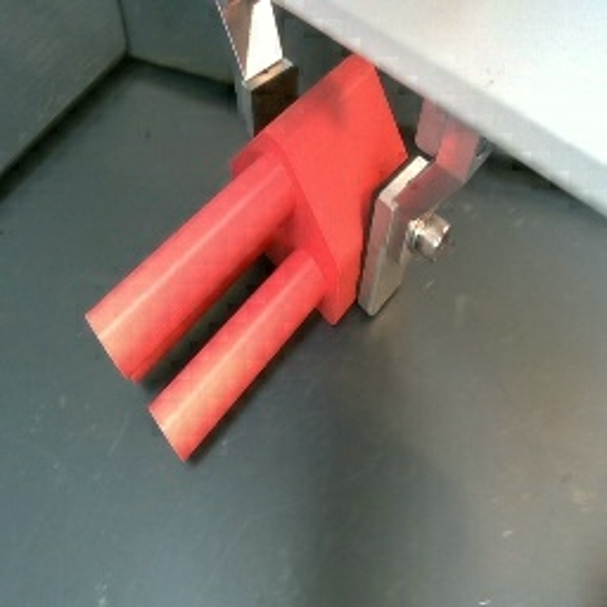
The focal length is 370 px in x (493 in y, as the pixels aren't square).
Tell me the distance from the viewpoint to the surface at column 273, row 553.
=> The camera is 10.4 centimeters from the surface at column 273, row 553.
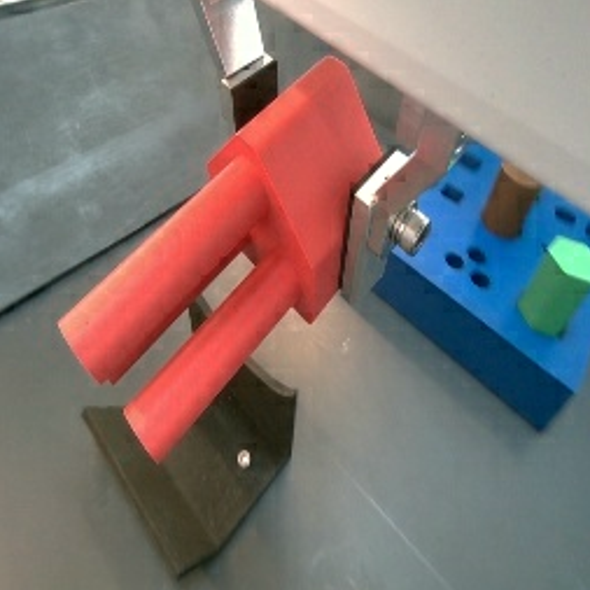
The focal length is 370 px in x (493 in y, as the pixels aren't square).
Tell me the distance from the viewpoint to the surface at column 194, row 59.
=> The camera is 47.8 centimeters from the surface at column 194, row 59.
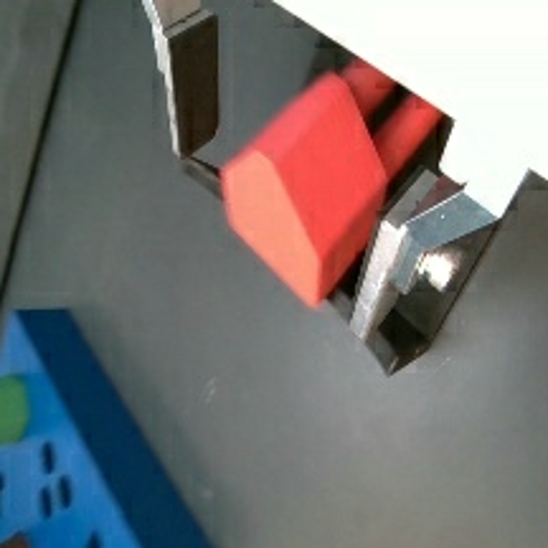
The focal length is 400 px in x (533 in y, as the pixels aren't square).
Tell me the distance from the viewpoint to the surface at column 369, row 224.
=> The camera is 16.4 centimeters from the surface at column 369, row 224.
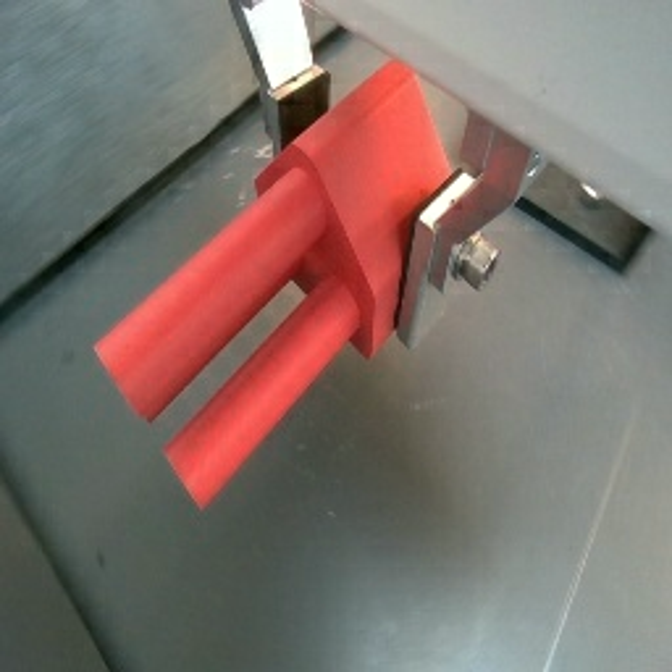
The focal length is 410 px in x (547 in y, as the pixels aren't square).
Tell me the distance from the viewpoint to the surface at column 308, row 140.
=> The camera is 11.2 centimeters from the surface at column 308, row 140.
